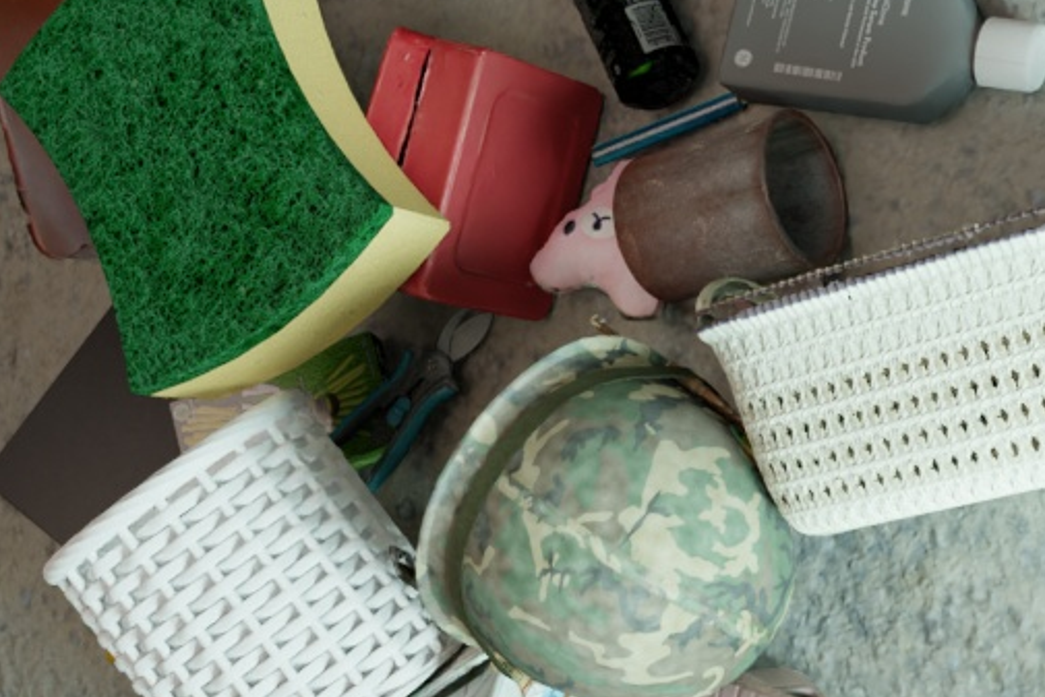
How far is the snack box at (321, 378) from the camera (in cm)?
126.8
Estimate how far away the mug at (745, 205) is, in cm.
107.5
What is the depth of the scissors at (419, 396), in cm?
122.5
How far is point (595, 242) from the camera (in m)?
1.11
